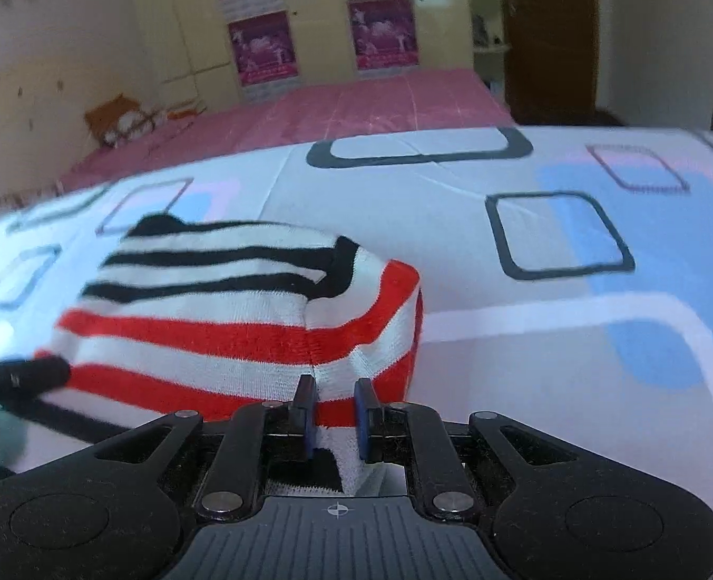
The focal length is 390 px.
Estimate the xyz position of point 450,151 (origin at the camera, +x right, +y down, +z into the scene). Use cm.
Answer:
(9.9, -14.5, 39.0)

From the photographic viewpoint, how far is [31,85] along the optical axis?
107.2 cm

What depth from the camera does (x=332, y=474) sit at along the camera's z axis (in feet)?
0.385

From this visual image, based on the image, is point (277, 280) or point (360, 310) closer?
point (360, 310)

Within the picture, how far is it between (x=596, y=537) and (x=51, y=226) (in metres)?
0.617

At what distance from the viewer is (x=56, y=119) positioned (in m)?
1.258

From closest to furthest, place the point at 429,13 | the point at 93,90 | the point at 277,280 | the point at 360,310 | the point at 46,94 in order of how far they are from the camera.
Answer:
the point at 360,310 → the point at 277,280 → the point at 46,94 → the point at 93,90 → the point at 429,13

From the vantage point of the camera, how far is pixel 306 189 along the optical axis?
359mm

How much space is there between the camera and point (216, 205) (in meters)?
0.366

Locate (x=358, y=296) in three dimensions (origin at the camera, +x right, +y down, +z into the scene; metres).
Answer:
(0.001, 0.003, 0.180)

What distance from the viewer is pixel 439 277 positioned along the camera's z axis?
248mm

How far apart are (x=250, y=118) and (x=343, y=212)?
1.487 metres

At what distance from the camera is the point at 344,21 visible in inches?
74.98

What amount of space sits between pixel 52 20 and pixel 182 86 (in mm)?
1067

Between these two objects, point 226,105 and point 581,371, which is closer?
point 581,371

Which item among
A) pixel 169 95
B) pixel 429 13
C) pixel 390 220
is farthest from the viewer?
pixel 169 95

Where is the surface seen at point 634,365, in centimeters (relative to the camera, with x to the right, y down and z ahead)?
(15.2, 4.0, 17.3)

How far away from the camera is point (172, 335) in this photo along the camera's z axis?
0.592 feet

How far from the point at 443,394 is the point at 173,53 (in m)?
2.639

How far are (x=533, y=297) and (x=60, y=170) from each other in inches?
73.01

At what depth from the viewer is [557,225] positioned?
27.0 cm

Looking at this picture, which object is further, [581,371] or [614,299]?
[614,299]

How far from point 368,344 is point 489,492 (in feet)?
0.308
